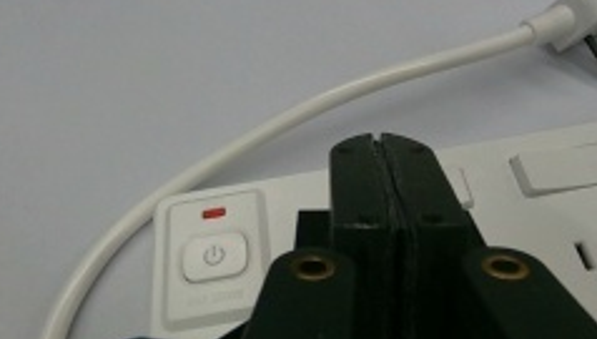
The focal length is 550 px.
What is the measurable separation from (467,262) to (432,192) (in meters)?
0.01

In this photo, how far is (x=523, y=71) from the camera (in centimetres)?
21.0

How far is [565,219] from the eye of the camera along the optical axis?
0.14m

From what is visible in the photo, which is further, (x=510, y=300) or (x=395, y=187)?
(x=395, y=187)

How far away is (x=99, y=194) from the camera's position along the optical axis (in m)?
0.20

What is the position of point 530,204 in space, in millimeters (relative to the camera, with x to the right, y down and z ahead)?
(65, 10, 148)

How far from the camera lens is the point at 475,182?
0.15 metres

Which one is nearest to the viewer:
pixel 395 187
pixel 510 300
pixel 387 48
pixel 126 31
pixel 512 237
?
pixel 510 300

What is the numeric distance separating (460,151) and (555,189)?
0.03 meters

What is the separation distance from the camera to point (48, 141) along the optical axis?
0.22m

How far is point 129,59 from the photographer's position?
24.5 cm

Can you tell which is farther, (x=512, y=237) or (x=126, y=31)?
(x=126, y=31)

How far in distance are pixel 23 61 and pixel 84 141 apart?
6.5cm

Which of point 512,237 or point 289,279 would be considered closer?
point 289,279

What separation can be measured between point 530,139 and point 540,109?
0.147 feet

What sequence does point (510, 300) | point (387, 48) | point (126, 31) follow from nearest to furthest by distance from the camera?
point (510, 300) → point (387, 48) → point (126, 31)

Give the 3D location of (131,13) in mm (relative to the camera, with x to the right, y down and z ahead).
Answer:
(-80, -75, 264)

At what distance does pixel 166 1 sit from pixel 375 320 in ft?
0.75

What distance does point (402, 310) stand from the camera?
0.260 ft

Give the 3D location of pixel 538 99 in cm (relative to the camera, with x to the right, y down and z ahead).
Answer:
(9.1, -2.7, 20.1)

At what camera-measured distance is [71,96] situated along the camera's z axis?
0.24m

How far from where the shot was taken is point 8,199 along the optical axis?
208mm
